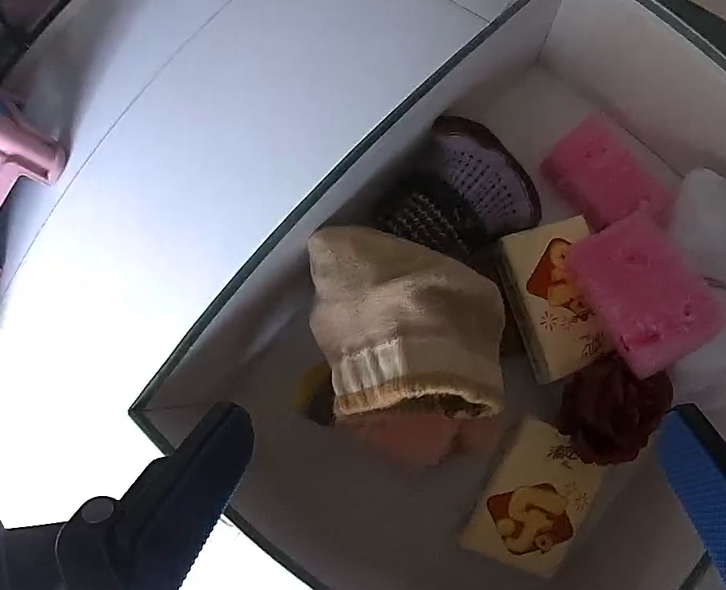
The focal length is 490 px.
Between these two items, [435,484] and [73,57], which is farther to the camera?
[73,57]

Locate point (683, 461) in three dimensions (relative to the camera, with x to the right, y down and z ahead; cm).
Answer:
(6.5, 3.7, 8.3)

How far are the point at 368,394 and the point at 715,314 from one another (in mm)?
148

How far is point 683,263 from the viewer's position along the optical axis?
0.183 metres

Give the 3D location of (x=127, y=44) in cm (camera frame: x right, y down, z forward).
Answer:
(-59.2, -57.4, 97.1)

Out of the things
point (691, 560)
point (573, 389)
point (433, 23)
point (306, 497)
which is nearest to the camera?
point (691, 560)

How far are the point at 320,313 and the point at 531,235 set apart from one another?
110 millimetres

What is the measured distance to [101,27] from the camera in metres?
0.994

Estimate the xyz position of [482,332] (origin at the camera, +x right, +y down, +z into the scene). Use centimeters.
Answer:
(4.5, 1.4, 18.1)

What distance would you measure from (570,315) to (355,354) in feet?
0.360

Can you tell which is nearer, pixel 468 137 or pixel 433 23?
pixel 468 137

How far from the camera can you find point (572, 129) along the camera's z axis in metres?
0.261

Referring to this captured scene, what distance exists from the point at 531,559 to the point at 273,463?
0.444 ft

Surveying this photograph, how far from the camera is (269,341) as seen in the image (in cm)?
24.7

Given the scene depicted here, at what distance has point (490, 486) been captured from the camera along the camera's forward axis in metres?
0.215

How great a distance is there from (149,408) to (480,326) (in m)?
0.127

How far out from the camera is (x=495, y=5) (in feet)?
2.916

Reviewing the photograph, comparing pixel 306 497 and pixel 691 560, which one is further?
pixel 306 497

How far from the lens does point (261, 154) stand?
0.880 meters

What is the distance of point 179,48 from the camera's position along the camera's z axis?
37.33 inches

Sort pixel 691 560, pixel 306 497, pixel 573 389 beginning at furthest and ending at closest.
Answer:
pixel 306 497 > pixel 573 389 > pixel 691 560

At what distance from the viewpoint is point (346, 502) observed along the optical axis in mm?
236

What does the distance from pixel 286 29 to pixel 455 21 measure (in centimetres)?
35.9
